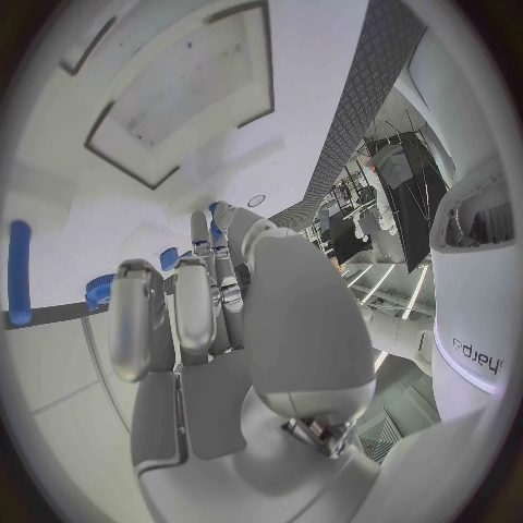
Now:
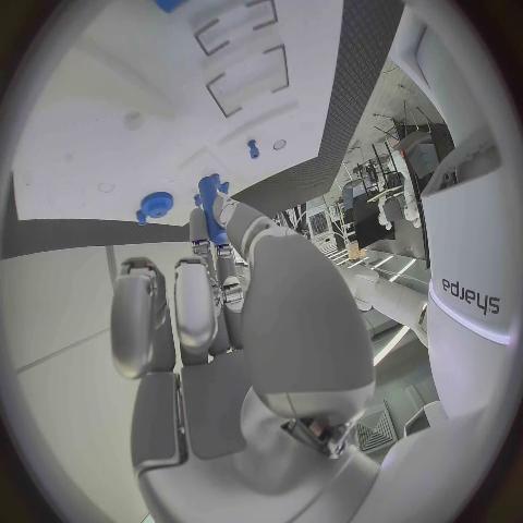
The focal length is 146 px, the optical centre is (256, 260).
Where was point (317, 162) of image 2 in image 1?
[301, 204]
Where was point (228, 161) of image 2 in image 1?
[187, 232]
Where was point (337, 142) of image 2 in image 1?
[325, 181]
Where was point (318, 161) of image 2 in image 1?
[303, 203]
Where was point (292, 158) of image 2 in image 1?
[273, 209]
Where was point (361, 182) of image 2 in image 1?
[335, 202]
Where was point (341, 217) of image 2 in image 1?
[318, 236]
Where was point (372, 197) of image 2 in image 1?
[347, 215]
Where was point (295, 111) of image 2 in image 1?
[281, 155]
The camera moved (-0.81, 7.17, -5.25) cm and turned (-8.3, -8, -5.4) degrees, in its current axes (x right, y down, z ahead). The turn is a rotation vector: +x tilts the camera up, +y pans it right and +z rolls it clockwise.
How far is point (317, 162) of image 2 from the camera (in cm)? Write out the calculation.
In image 1: (301, 204)
Lens distortion: too large to triangulate
Depth: about 31.6 cm
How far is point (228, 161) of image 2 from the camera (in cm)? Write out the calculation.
In image 1: (187, 232)
Lens distortion: too large to triangulate
Depth: about 21.0 cm
